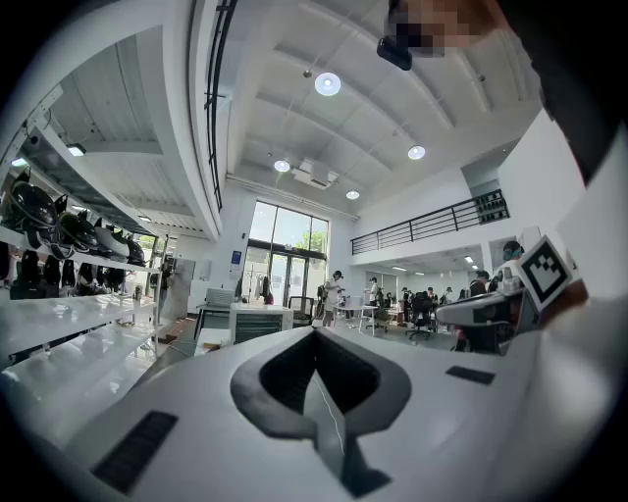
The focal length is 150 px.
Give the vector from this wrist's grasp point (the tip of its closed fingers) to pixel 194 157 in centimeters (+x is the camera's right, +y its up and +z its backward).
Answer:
(-161.5, 135.7, -136.1)

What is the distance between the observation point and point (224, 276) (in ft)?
14.965

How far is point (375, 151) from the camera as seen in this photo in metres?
4.592

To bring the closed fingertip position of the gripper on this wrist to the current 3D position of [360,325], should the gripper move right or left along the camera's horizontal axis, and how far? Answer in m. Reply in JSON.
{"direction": "right", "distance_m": 1.360}

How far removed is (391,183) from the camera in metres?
5.588

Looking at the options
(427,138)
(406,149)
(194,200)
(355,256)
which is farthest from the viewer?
(355,256)

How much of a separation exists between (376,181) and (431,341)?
6361mm

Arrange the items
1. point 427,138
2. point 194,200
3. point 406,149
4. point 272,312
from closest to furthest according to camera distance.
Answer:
point 272,312 < point 194,200 < point 427,138 < point 406,149

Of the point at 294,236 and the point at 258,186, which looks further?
the point at 294,236

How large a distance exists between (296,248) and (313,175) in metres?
3.000

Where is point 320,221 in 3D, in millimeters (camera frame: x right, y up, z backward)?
(341, 1557, -7055)

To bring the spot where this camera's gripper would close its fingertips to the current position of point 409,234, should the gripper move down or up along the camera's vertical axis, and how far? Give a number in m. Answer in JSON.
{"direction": "up", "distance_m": 0.714}

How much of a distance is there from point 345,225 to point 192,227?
21.436 feet

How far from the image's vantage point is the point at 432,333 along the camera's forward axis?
3.088 meters

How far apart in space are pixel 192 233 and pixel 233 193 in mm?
2159

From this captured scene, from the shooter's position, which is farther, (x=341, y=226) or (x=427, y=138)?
(x=341, y=226)

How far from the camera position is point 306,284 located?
6.234 metres

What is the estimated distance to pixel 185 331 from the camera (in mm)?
2435

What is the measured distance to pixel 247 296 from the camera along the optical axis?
484.8 cm

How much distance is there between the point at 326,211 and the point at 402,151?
409.4 cm

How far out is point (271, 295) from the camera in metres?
5.146

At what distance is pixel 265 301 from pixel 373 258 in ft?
15.035

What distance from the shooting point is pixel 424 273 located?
20.215 feet

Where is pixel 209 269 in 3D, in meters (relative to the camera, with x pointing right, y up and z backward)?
(-3.475, -0.538, -4.347)

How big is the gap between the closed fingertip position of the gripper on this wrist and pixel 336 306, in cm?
375.1

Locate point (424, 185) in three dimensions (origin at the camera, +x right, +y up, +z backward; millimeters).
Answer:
(4041, 2459, -4363)
